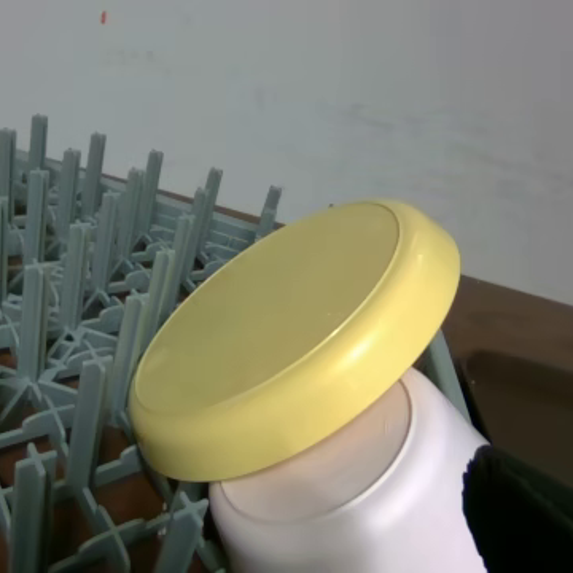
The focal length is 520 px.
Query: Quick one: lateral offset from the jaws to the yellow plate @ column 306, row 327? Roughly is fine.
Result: Right: 0.03 metres
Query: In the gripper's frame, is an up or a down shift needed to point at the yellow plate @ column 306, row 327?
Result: Down
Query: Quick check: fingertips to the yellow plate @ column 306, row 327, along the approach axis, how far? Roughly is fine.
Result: 0.11 metres
